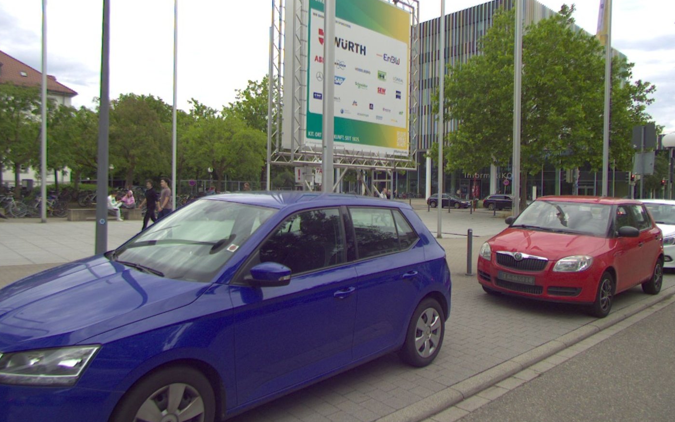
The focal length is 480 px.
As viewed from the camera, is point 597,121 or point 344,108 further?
point 597,121

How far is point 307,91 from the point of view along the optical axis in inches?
321

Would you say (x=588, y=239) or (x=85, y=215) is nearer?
(x=588, y=239)

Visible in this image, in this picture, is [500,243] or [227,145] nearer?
[500,243]

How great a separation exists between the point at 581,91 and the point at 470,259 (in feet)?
81.8

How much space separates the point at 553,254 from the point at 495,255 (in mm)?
738

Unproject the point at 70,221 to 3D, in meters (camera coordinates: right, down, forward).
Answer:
(-11.09, 0.42, 19.25)

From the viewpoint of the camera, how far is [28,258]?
899 centimetres

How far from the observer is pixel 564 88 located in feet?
79.9

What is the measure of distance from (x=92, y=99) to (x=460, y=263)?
22.1 metres

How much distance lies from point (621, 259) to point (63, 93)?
57.0 meters

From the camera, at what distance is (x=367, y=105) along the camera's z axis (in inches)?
366

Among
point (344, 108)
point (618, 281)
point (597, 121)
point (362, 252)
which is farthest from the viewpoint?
point (597, 121)

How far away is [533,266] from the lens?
623 cm

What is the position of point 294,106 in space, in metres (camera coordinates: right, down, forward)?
(-0.79, -1.85, 8.70)

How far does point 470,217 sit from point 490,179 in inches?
2126

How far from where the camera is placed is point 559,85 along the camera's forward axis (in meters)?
24.9

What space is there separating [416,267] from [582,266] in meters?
3.50

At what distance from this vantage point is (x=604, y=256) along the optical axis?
6.23 meters

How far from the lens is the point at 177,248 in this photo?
3.98 meters

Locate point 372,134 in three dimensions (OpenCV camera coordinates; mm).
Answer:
(677, -1456, 9420)

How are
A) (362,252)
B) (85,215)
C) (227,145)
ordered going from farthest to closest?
(227,145) → (85,215) → (362,252)

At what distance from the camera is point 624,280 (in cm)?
667
